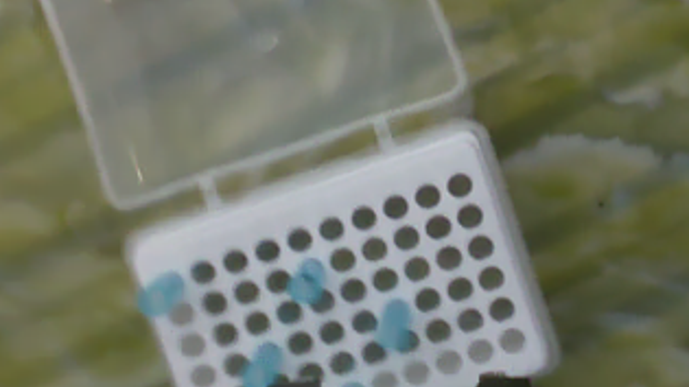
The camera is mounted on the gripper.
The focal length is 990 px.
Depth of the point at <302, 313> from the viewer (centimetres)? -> 31.2 centimetres
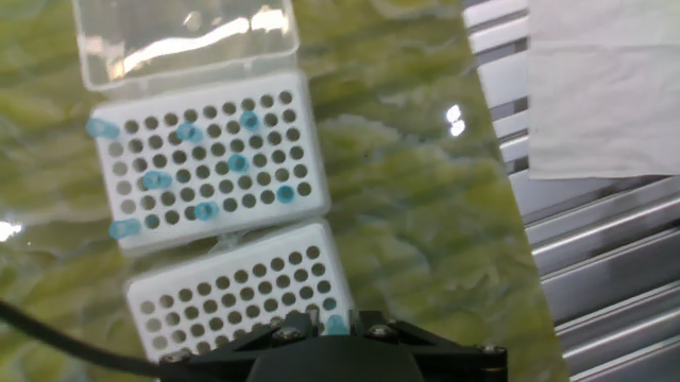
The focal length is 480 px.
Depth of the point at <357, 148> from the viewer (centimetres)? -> 32.7 centimetres
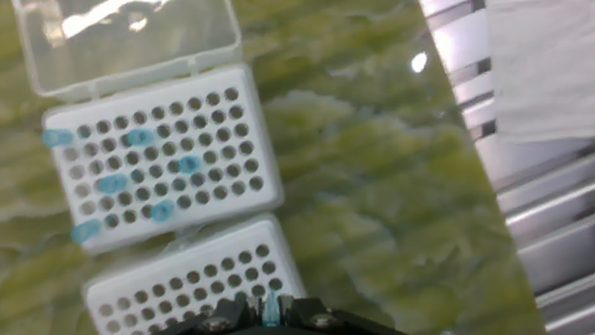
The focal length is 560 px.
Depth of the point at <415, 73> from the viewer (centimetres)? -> 36.6 centimetres
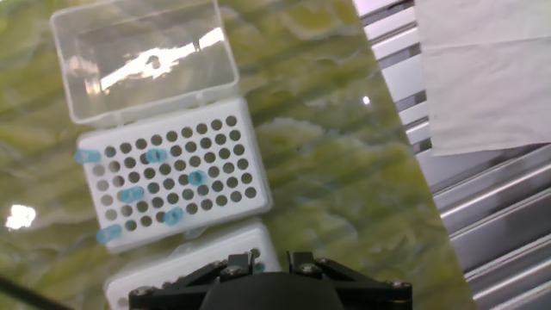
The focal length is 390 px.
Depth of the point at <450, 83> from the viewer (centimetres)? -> 33.7 centimetres
